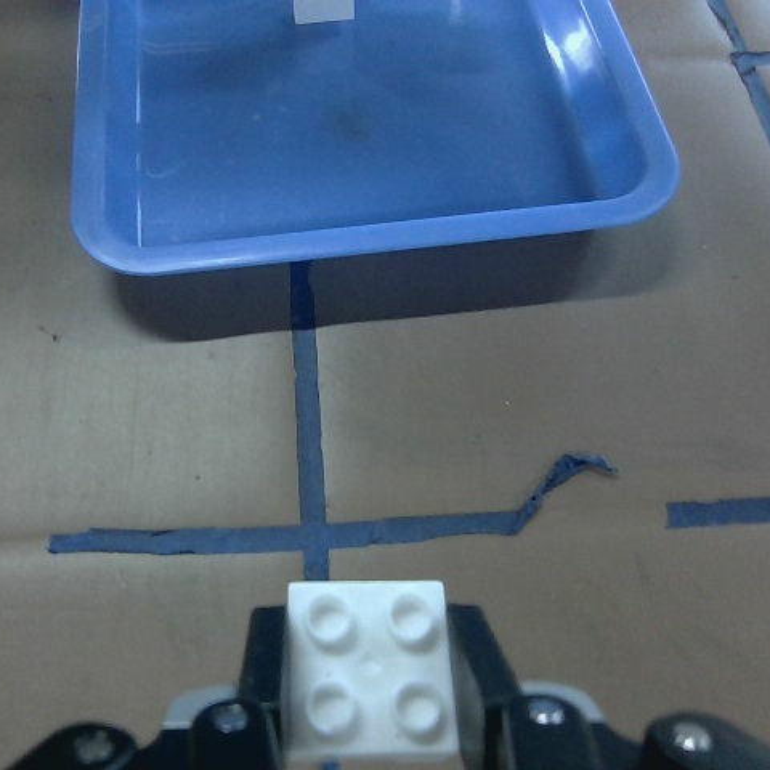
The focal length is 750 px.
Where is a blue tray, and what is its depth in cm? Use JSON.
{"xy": [249, 137], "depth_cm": 37.0}
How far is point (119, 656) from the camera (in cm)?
26.4
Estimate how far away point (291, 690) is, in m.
0.138
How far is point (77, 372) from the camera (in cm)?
31.5
